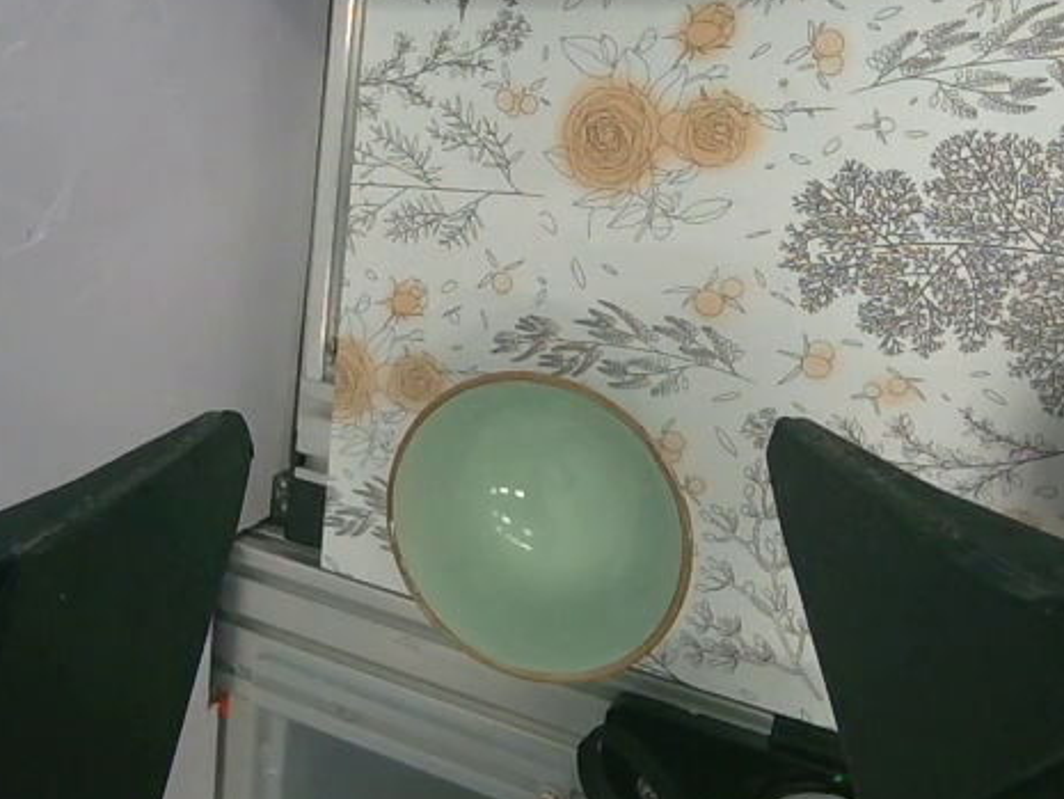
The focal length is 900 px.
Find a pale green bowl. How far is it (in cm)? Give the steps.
Pixel: (541, 523)
Edges: (540, 376), (540, 678)
Apparent size = 678 - 376 = 302 px
Real size ≈ 11.8 cm
Distance from the camera = focal length · real size / apparent size = 900 · 11.8 / 302 = 35.2 cm
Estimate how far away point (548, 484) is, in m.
0.364
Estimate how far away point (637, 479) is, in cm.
33.1
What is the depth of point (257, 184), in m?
0.426
